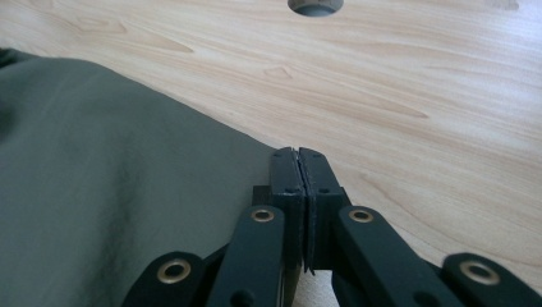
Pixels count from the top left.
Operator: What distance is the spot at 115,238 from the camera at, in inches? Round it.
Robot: approximately 5 inches
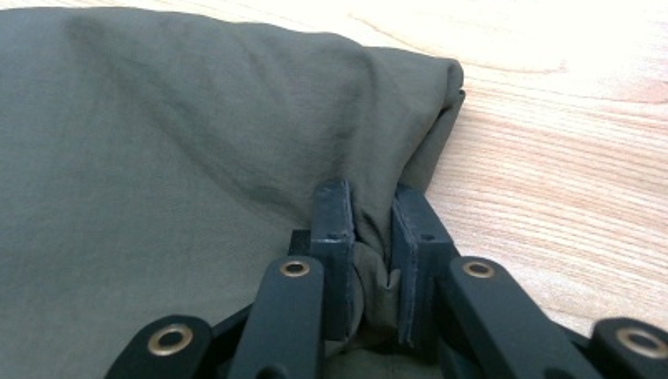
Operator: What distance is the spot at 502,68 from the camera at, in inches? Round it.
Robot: approximately 6 inches
